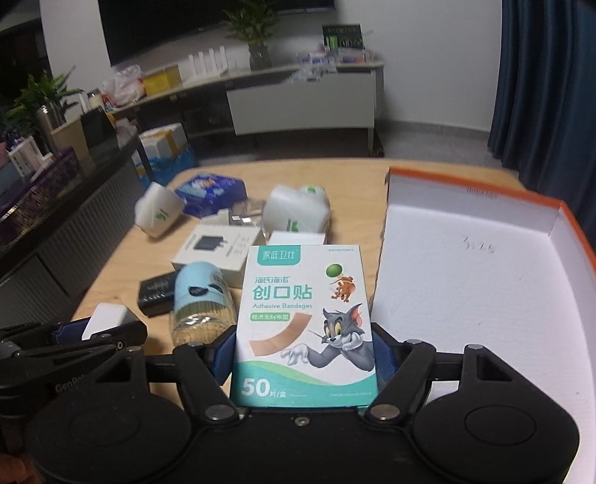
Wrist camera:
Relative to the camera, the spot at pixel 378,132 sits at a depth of 1.5 meters.
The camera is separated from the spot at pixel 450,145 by 1.3 meters.
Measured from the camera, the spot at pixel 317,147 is 1.4 meters away.
